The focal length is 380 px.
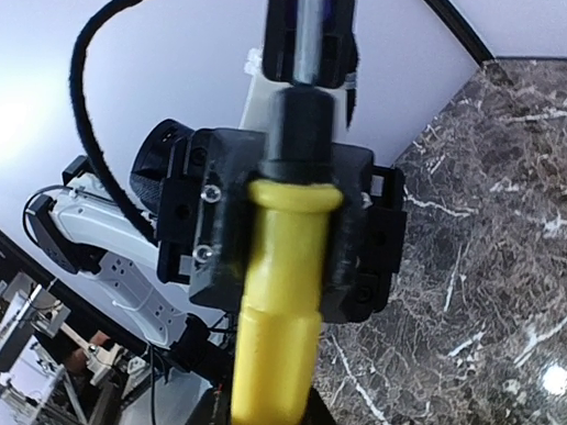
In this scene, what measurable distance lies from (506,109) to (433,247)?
250mm

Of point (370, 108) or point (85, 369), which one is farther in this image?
point (85, 369)

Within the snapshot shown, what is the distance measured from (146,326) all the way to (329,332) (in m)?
0.268

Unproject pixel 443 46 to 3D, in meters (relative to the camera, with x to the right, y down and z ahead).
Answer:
(0.329, -0.334, 0.671)

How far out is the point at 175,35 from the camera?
0.617 metres

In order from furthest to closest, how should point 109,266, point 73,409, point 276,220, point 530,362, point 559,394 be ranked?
point 73,409 → point 109,266 → point 530,362 → point 559,394 → point 276,220

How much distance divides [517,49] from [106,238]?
71.6cm

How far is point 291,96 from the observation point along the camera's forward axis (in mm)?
71

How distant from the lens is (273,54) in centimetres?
14.6

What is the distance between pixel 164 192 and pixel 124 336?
0.800 metres

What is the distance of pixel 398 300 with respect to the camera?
0.431 metres

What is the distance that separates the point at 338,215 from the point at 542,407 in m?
0.270

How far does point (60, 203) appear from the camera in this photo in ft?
1.111

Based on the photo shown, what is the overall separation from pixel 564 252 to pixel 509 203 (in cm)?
10.8

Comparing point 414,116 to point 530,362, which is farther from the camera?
point 414,116

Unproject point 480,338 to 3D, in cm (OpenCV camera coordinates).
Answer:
(18.2, 11.4, 30.0)

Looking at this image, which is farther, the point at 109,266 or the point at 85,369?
the point at 85,369

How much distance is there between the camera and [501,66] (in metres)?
0.563

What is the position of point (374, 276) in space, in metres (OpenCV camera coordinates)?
(0.039, 0.027, 0.158)

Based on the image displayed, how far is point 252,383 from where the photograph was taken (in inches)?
2.81

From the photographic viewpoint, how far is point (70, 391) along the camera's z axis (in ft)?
10.165

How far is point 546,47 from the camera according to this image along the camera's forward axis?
0.472 meters

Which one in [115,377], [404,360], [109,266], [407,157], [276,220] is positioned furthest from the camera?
[115,377]
